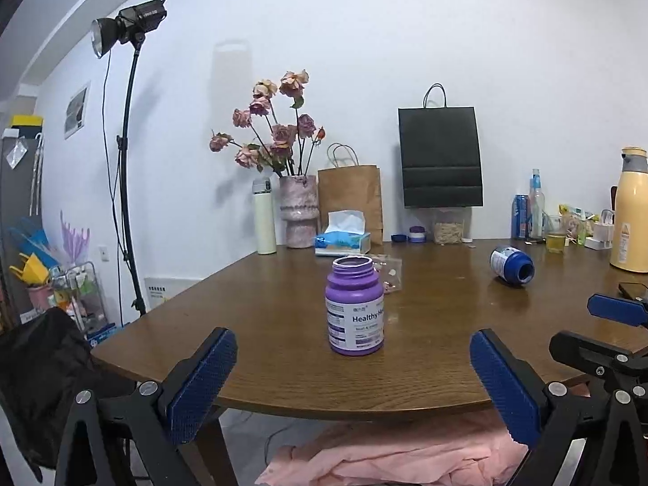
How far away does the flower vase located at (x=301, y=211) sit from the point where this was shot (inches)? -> 34.1 in
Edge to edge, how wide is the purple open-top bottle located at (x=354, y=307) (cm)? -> 6.0 cm
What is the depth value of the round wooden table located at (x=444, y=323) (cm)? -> 34.1 cm
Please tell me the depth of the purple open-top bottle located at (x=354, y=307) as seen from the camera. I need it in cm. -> 26.8 cm
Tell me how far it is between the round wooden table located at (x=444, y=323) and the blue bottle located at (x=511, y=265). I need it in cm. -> 19.6 cm
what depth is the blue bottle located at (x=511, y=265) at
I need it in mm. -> 430 mm
